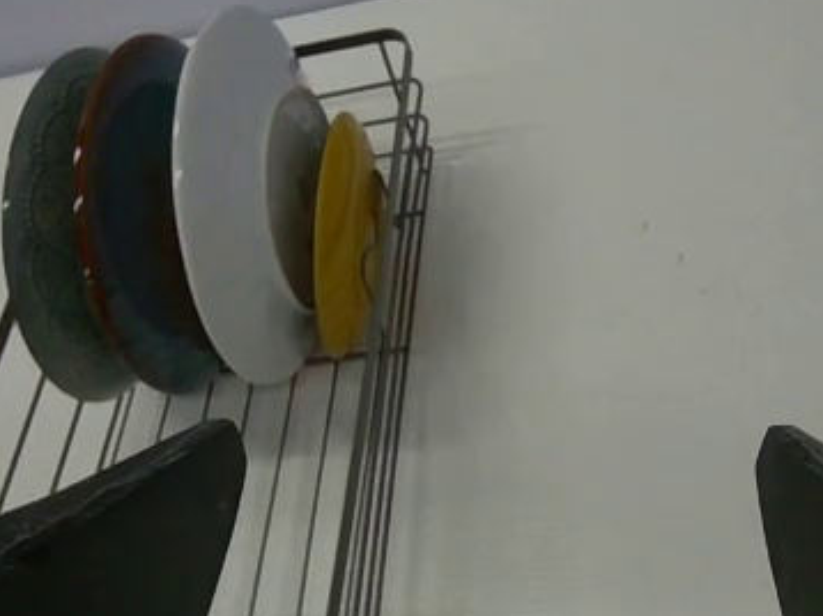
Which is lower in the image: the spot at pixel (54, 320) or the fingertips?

the fingertips

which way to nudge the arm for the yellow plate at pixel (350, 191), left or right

left

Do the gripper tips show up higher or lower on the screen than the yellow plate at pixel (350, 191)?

lower

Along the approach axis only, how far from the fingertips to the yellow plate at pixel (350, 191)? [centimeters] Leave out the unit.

30.5

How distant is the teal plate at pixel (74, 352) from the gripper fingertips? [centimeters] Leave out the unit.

42.2

